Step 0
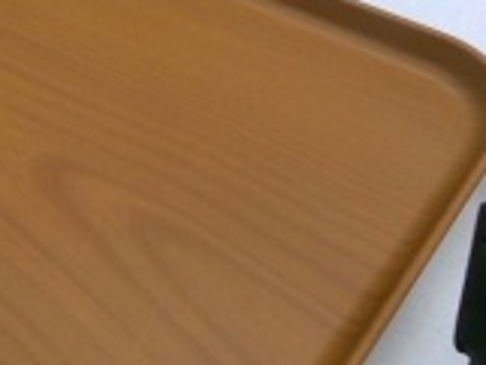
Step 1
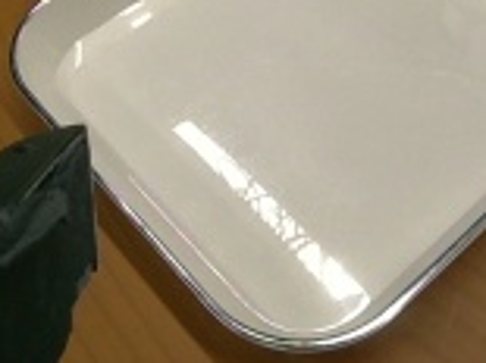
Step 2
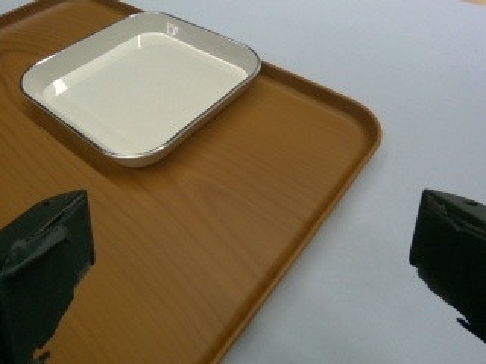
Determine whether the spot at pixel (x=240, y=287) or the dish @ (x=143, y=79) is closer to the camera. The spot at pixel (x=240, y=287)
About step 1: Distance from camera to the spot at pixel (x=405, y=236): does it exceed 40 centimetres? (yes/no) No
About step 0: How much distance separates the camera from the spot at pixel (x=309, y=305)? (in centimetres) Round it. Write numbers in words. Nineteen centimetres
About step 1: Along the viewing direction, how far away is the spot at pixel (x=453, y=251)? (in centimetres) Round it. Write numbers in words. Seventeen centimetres
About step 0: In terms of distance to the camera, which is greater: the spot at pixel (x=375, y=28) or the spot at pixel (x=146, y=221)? The spot at pixel (x=375, y=28)
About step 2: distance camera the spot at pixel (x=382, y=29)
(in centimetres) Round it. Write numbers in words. Thirty-three centimetres
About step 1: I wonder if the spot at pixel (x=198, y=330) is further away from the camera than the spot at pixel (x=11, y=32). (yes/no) No
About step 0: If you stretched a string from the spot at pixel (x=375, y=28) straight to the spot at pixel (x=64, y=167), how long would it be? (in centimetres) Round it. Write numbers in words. Thirteen centimetres
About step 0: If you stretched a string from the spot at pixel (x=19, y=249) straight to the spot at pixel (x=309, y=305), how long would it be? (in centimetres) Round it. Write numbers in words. Eight centimetres
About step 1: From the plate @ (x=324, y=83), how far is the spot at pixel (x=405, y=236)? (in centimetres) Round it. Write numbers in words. Six centimetres
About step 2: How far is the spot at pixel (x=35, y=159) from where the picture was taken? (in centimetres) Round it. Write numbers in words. Twenty-two centimetres
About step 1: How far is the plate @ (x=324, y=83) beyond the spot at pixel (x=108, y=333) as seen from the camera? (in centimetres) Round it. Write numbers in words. Three centimetres
